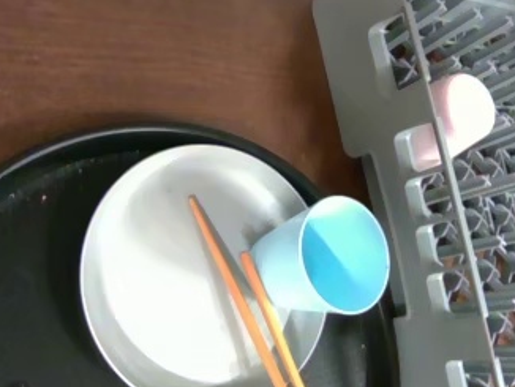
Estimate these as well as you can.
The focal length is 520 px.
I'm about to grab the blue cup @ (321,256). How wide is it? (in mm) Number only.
90
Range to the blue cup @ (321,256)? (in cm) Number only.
37.2
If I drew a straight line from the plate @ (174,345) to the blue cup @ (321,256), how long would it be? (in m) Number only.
0.119
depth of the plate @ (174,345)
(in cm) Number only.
34.8
